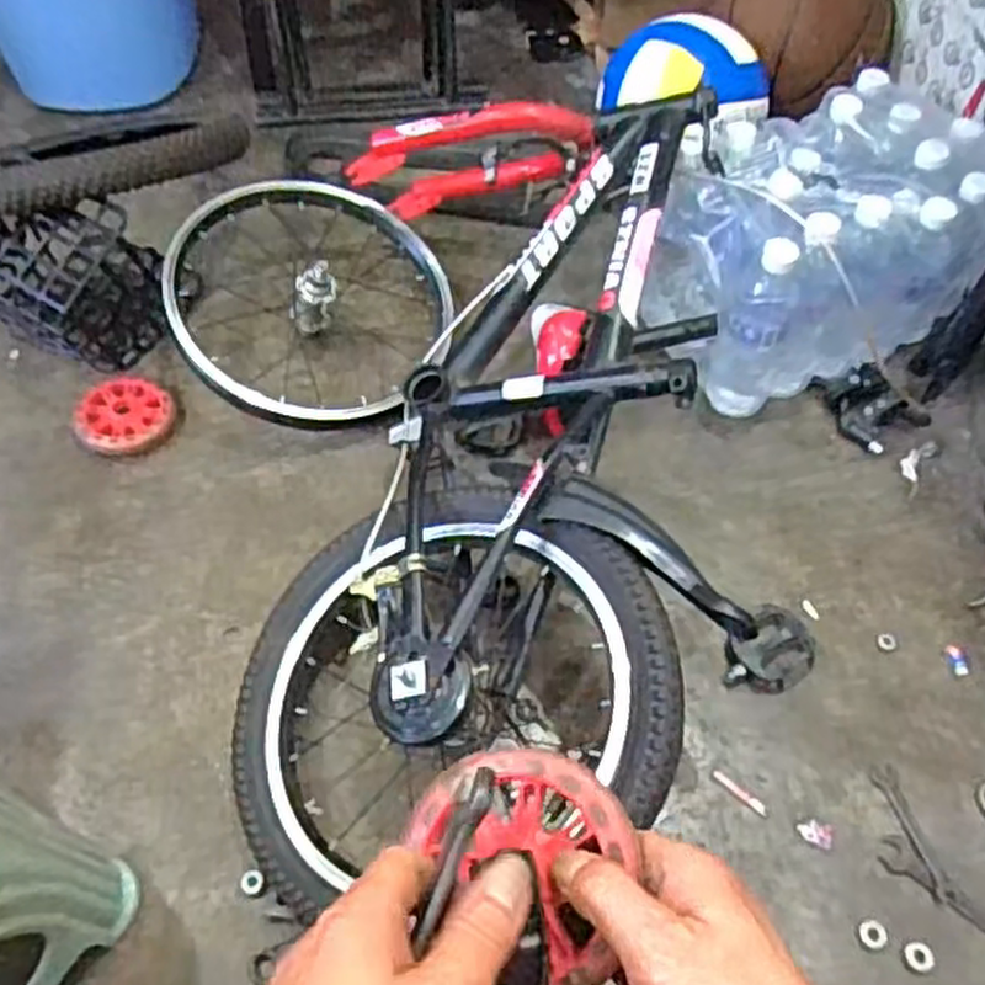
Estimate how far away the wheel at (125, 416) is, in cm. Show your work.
Edges: (72, 416), (177, 416)
Actual size ≈ 11.3 cm
Size in the image = 177 - 72 = 105 px
Focal length ≈ 970 px
Depth = focal length * actual size / size in the image = 970 * 11.3 / 105 = 104.4 cm
